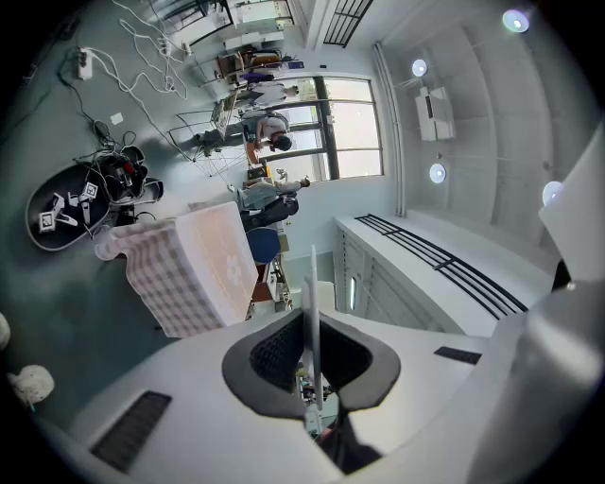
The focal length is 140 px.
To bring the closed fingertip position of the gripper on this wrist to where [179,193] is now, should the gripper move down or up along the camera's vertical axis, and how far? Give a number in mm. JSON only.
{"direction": "up", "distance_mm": 524}

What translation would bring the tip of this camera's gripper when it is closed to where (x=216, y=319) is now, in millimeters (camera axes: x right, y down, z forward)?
(-370, 273, 389)

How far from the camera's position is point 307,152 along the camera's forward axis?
3888 mm

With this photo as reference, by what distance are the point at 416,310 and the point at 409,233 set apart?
6.231 ft

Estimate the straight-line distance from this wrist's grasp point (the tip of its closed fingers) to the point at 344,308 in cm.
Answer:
695.4

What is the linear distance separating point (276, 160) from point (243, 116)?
2562 mm

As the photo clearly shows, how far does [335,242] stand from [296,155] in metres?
3.092

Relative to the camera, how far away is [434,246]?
2.261 m

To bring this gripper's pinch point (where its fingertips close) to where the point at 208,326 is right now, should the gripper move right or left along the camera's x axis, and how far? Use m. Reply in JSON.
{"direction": "left", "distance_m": 0.434}

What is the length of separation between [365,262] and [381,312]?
1219 mm

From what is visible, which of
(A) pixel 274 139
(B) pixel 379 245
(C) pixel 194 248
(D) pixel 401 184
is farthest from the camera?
(D) pixel 401 184

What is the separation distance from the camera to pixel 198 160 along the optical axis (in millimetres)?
1397

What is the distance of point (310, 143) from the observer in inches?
150.06

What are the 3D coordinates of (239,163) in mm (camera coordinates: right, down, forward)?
(-1523, -1859, 2978)

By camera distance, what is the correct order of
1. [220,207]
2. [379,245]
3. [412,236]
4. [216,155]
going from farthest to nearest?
[412,236] > [379,245] > [216,155] > [220,207]

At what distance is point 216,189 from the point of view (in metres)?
1.861

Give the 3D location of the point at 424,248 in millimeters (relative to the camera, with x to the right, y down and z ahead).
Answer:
(2406, 141, 2333)

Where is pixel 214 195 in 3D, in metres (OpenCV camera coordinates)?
(-1.266, -0.650, 1.772)

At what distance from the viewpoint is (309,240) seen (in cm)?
474.7

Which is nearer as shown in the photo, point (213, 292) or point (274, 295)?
point (213, 292)

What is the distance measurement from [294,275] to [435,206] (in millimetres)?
5424

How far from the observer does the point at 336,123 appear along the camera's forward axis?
359.0 cm

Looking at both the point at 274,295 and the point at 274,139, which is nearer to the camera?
the point at 274,139

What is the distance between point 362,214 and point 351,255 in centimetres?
149.3

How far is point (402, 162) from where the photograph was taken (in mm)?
3584

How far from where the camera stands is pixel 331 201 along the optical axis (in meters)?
4.333
